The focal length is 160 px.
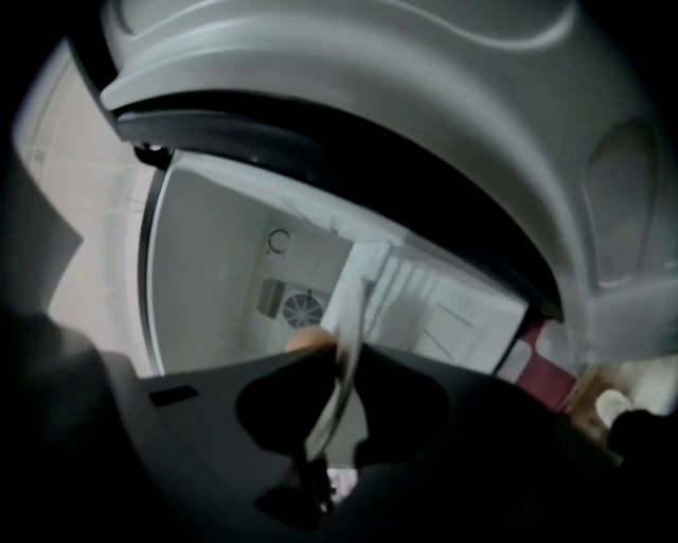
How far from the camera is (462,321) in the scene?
224 millimetres

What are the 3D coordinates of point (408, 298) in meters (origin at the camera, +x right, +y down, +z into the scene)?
(0.148, 0.067, 0.337)

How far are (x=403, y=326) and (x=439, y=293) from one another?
0.111 meters

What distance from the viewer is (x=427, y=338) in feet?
0.948

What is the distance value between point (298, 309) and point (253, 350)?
0.590ft

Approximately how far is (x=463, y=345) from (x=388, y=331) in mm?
171

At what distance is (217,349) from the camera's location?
9.71 inches

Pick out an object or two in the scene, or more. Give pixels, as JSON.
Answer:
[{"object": "plate", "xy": [348, 336]}, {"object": "egg", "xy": [306, 338]}]

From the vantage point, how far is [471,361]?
0.179 m

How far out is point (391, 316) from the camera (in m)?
0.344

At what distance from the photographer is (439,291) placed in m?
0.305

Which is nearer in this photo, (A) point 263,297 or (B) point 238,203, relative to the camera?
(B) point 238,203

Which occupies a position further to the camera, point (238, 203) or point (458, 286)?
point (458, 286)

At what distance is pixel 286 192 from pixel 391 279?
285 millimetres

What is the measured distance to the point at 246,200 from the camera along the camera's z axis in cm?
20.3

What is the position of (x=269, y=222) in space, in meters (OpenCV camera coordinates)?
(-0.141, -0.090, 0.291)

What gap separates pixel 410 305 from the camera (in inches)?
13.35

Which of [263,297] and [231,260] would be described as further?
[263,297]
